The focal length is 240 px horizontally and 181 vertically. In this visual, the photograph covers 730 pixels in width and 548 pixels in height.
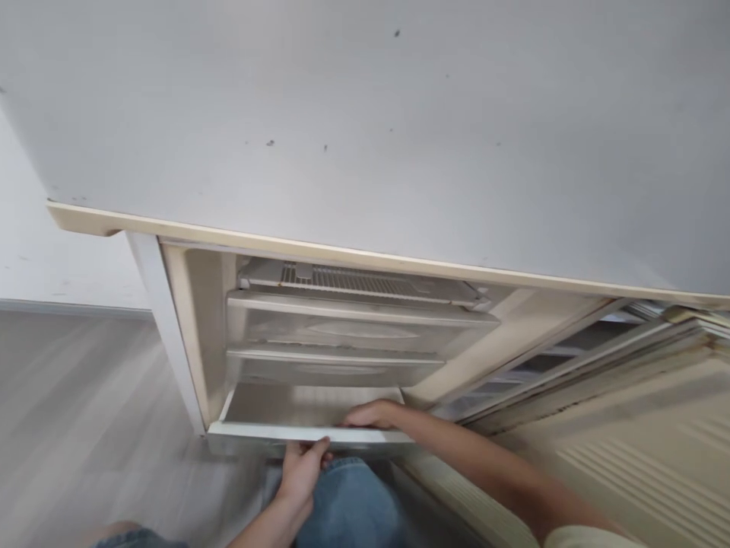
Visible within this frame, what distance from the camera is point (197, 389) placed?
13.63 inches

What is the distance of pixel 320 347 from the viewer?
35.5 cm

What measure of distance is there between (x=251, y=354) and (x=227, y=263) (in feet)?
0.711

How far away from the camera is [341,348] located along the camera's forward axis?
1.207 feet

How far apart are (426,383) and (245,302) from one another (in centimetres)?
44.8

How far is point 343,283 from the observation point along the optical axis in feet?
1.175

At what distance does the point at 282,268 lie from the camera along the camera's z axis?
1.111 feet

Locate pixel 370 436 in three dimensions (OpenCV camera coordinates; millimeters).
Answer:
(7, 387, 430)

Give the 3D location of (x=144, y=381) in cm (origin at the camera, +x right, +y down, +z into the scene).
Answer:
(-66.8, 43.8, 59.7)

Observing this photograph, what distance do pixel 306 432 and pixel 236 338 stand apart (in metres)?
0.269

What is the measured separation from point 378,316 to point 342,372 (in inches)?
10.11

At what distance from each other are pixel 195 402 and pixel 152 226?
1.605 feet

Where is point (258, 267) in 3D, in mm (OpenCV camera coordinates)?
(-153, -13, 317)

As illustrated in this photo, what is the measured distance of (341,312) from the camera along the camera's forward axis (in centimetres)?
30.8

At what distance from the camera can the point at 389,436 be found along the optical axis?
44.4cm

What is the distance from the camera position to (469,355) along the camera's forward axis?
1.480 feet

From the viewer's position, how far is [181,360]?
0.275 meters
